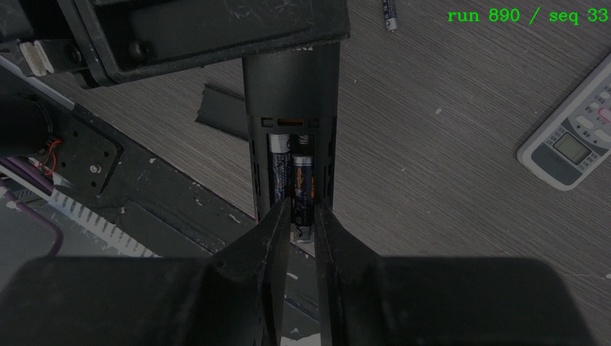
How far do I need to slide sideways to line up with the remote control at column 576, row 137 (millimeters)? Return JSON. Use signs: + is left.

{"left_mm": -226}

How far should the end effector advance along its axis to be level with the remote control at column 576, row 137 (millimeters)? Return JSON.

{"answer_mm": 105}

